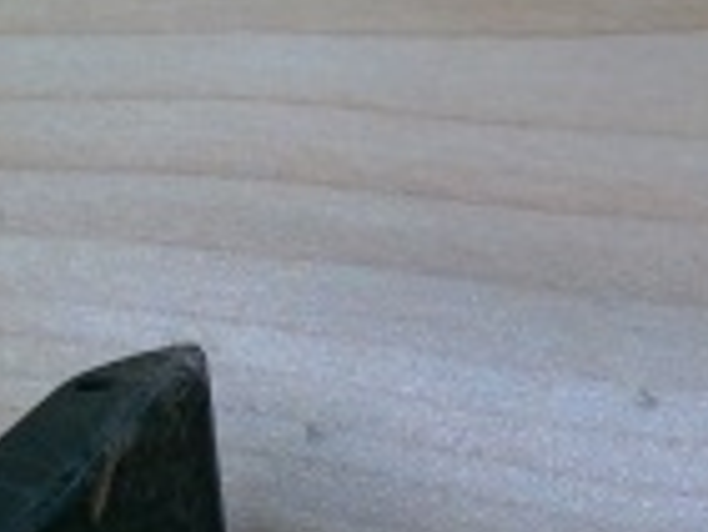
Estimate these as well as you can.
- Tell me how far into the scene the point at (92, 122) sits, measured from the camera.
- roughly 13.6 centimeters
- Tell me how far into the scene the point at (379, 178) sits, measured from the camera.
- roughly 12.6 centimeters
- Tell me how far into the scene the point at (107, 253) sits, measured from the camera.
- roughly 12.6 centimeters
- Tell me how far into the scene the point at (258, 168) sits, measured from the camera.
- roughly 12.9 centimeters
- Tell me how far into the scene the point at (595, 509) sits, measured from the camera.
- roughly 10.1 centimeters
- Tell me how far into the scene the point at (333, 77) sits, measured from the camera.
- roughly 13.5 centimeters
